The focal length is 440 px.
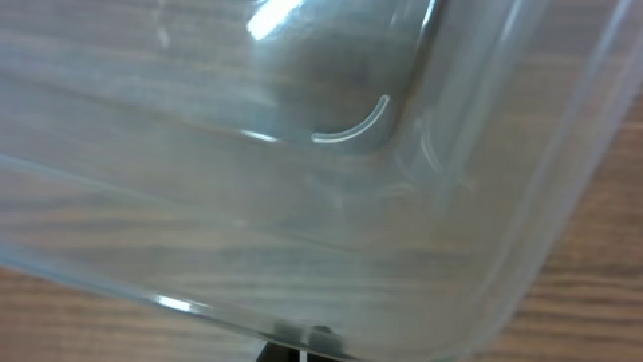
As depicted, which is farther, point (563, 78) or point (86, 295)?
point (86, 295)

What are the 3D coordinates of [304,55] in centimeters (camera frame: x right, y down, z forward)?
(-0.6, -4.5, 15.8)

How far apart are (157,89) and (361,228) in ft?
0.315

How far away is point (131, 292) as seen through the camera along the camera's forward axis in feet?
0.621

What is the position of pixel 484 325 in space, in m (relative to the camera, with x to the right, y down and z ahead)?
(0.068, 0.061, 0.186)

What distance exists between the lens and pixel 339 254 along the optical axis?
0.589 feet

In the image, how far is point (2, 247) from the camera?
7.31 inches

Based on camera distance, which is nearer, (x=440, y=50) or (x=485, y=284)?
(x=440, y=50)

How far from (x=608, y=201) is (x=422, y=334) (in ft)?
0.292

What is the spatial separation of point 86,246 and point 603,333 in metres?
0.223

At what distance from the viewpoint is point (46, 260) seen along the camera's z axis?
0.613ft

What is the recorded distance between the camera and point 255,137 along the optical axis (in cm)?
16.7

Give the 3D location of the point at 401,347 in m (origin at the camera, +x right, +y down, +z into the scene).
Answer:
(0.035, 0.073, 0.191)

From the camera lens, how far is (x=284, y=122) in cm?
16.5

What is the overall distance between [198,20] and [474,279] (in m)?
0.147

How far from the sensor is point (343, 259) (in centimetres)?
18.0

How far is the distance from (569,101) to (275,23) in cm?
10.8

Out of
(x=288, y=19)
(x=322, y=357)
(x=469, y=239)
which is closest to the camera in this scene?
(x=322, y=357)

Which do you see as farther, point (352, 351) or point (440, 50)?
point (352, 351)

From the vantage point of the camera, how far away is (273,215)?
6.92 inches

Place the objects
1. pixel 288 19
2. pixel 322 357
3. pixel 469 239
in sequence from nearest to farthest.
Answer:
pixel 322 357 → pixel 288 19 → pixel 469 239

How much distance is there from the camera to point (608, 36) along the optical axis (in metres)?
0.153

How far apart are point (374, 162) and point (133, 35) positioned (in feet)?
0.334
